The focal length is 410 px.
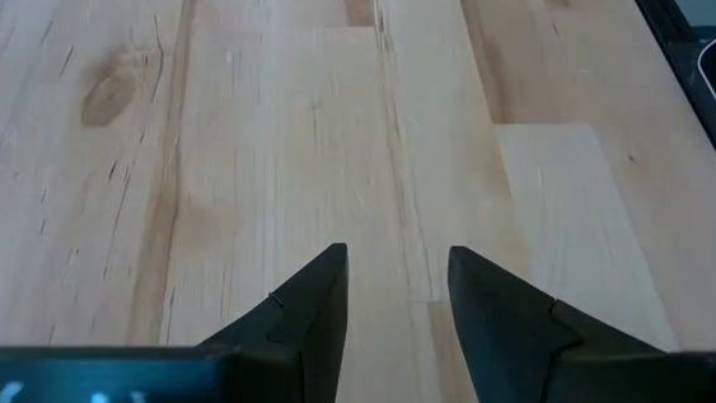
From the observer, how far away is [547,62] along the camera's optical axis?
0.19m

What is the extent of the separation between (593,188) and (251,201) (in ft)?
0.44

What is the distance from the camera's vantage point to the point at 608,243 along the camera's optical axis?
153 millimetres

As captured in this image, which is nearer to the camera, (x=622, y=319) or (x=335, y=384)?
(x=335, y=384)

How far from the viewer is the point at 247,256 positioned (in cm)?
14.5

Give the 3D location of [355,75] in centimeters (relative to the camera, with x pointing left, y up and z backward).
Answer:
(0.1, 5.6, -18.1)

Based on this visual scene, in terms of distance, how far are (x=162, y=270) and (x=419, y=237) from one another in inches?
3.55

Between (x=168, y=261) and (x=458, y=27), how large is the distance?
0.17m

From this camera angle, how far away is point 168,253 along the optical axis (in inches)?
5.68

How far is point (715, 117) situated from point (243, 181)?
20.0cm

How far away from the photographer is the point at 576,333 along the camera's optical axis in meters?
0.06

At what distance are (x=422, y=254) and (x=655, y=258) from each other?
0.291 ft

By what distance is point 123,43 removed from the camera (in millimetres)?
183

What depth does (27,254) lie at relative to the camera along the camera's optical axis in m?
0.14

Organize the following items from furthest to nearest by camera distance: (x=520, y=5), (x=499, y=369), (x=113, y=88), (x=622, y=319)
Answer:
(x=520, y=5) → (x=113, y=88) → (x=622, y=319) → (x=499, y=369)

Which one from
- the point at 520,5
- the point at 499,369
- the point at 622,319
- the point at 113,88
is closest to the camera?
the point at 499,369

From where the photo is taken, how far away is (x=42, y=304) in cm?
13.5

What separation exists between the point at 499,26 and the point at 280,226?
14.5 centimetres

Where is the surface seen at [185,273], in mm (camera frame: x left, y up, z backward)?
(59, -25, -141)

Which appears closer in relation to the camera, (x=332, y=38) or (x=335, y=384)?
(x=335, y=384)

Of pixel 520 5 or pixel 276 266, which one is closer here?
pixel 276 266

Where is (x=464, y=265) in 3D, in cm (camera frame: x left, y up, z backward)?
(-2.4, -1.4, -9.3)

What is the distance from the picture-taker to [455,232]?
0.15 meters
